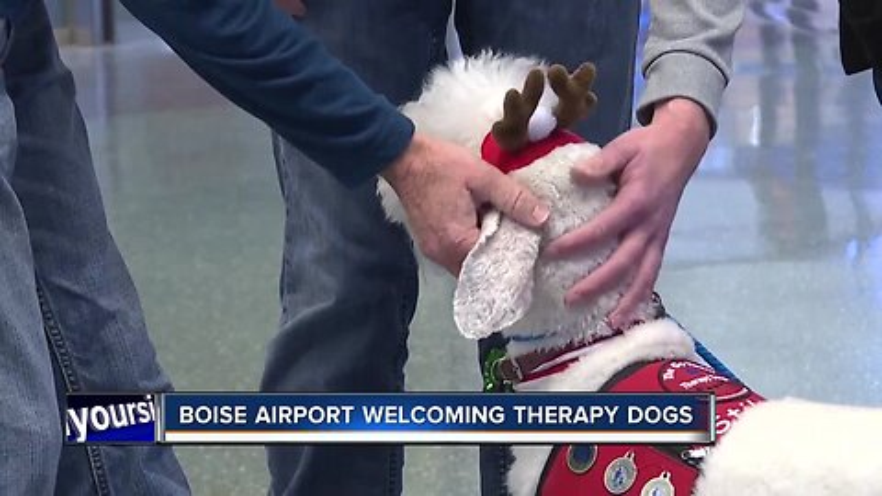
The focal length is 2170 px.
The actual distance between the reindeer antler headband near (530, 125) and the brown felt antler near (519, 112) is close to 0.03 m.
